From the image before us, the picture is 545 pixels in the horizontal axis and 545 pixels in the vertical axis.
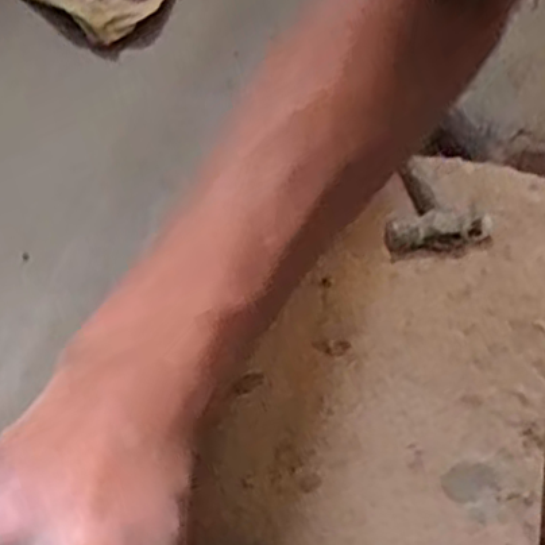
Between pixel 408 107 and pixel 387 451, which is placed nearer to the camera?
pixel 408 107

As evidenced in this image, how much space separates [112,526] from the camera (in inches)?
10.09

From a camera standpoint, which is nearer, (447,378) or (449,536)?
(449,536)

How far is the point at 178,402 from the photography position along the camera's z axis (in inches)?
12.14

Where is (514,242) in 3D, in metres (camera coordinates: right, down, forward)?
(0.224, -0.025, 0.876)

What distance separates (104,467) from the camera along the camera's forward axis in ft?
0.90

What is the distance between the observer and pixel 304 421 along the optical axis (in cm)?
72.0

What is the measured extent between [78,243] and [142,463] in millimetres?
227

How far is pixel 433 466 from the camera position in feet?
2.33

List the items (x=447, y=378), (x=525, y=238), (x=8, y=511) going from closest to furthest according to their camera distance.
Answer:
1. (x=8, y=511)
2. (x=447, y=378)
3. (x=525, y=238)

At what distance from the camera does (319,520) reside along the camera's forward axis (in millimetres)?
663

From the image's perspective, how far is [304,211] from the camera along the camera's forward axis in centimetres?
36.1

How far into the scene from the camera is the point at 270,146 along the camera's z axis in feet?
1.19

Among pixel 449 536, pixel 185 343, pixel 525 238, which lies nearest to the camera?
pixel 185 343

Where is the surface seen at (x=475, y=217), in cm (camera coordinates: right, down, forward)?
(18.8, -4.8, 87.9)

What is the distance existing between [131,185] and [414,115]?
7.20 inches

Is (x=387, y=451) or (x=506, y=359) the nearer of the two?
(x=387, y=451)

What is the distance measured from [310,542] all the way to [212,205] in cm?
37.3

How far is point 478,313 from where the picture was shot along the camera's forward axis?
82.1cm

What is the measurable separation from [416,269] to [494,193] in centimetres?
12.5

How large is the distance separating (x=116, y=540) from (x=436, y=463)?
498 millimetres

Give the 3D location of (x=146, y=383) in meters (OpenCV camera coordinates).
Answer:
(-0.045, 0.039, 0.309)

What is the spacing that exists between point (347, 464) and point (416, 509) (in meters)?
0.06
